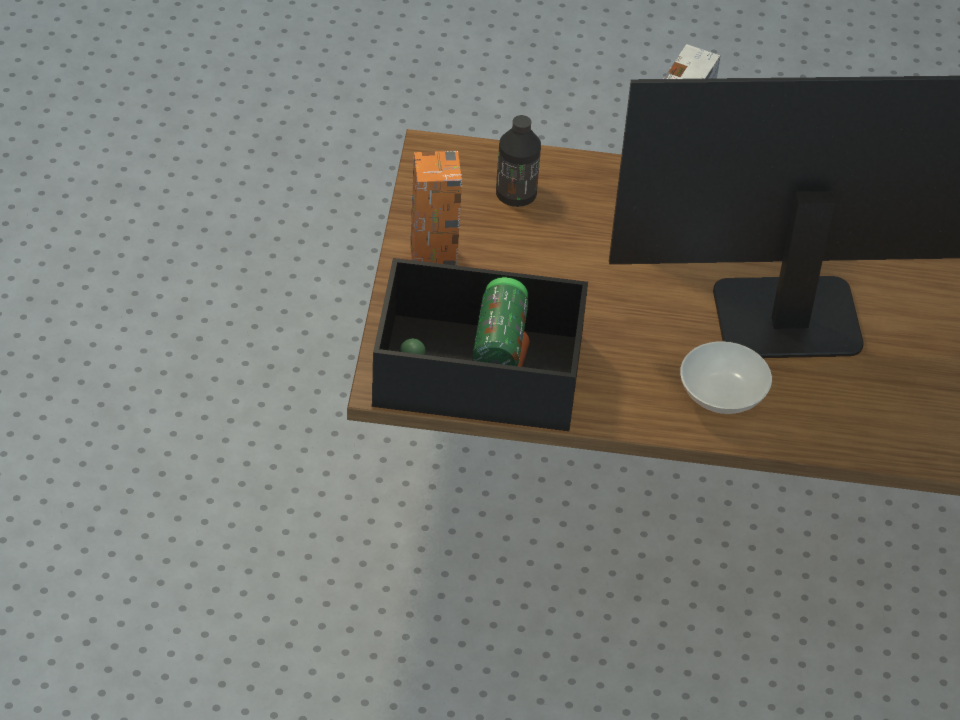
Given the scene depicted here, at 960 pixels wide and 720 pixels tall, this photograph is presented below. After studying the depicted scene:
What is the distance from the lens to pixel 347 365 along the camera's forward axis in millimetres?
4696

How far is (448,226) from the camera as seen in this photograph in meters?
3.854

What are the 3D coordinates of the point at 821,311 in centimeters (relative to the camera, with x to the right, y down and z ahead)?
(53.8, -7.6, 390.0)

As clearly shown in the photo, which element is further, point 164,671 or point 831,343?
point 164,671

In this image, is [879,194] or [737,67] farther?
[737,67]

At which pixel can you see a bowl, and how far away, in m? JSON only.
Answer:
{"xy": [725, 377], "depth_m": 3.802}

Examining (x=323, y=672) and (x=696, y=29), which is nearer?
(x=323, y=672)

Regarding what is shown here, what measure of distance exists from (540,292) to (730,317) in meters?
0.318

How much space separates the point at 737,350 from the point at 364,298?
1.196m

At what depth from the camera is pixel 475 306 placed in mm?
3823

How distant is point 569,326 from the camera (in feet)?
12.563

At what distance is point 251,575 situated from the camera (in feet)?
14.255

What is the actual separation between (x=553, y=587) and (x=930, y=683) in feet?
2.201

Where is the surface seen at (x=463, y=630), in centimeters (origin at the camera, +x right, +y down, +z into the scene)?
(-2.9, 46.8, 428.6)

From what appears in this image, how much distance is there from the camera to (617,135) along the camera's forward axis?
5177 mm

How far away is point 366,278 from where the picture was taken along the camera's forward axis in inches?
191.18

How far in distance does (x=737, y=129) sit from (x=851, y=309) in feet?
1.504

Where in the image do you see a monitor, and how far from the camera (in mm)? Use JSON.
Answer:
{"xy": [789, 192], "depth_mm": 3691}

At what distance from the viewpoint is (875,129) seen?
3.609 metres
